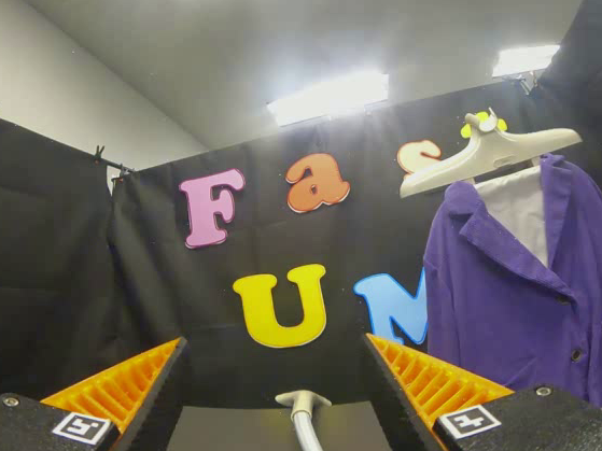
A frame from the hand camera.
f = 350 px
- Which is the closer of the two, point (277, 124) or point (259, 214)?
= point (259, 214)
- Let me know the depth of the purple jacket at (531, 295). (in metres) Just the number.
= 0.464
- Next: point (183, 258) or point (190, 440), which is closer to the camera?
= point (190, 440)
